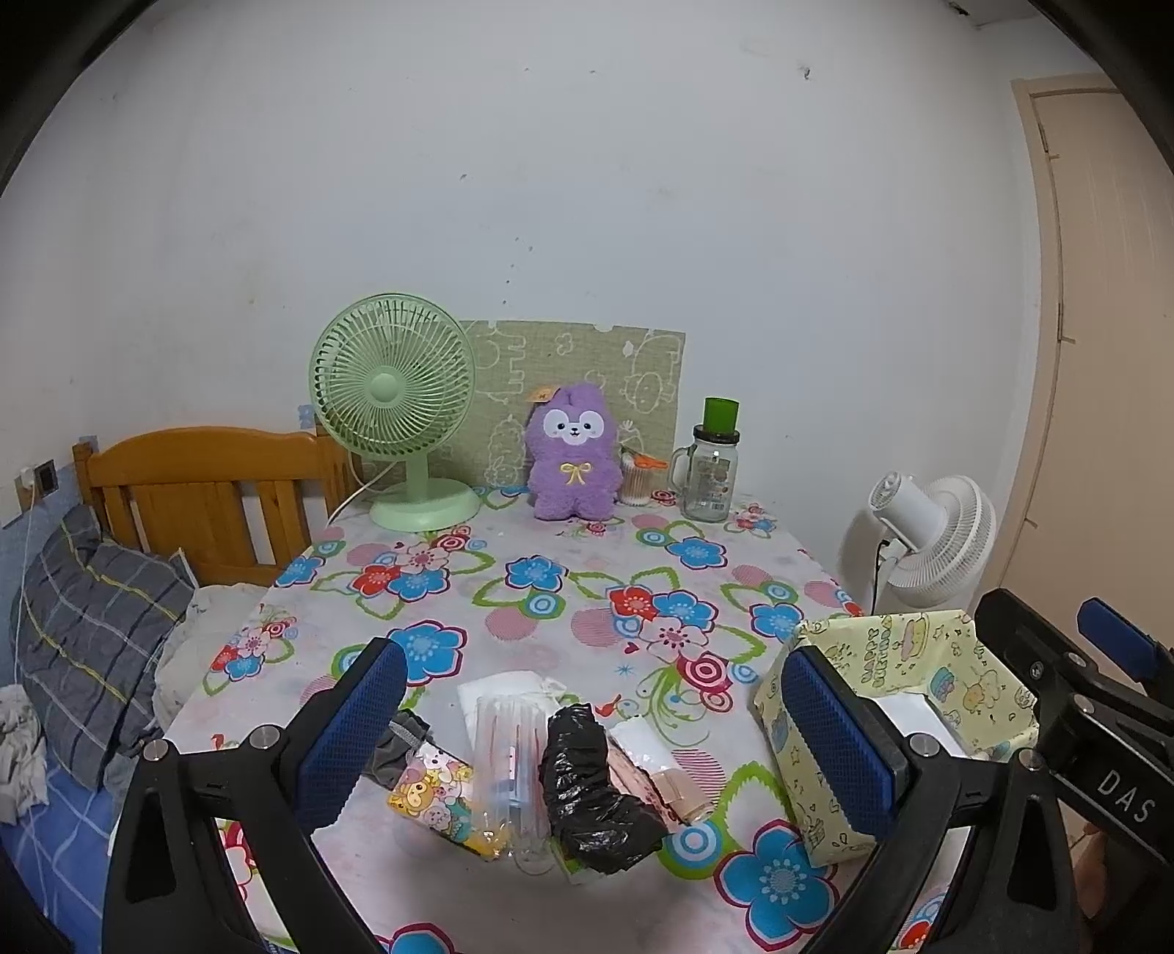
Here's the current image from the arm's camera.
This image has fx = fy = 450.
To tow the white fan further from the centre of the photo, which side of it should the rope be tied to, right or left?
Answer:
right
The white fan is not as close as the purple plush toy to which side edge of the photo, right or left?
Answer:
left
